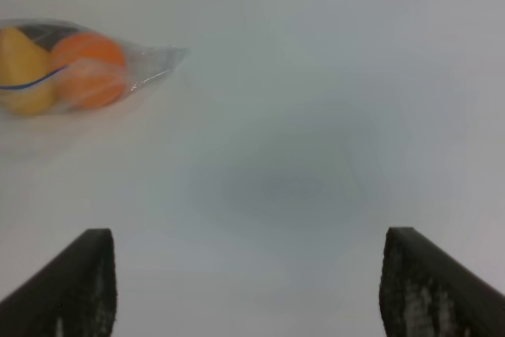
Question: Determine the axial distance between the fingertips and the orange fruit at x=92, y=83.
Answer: Still 0.394 meters.

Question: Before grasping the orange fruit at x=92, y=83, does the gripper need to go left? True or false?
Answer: True

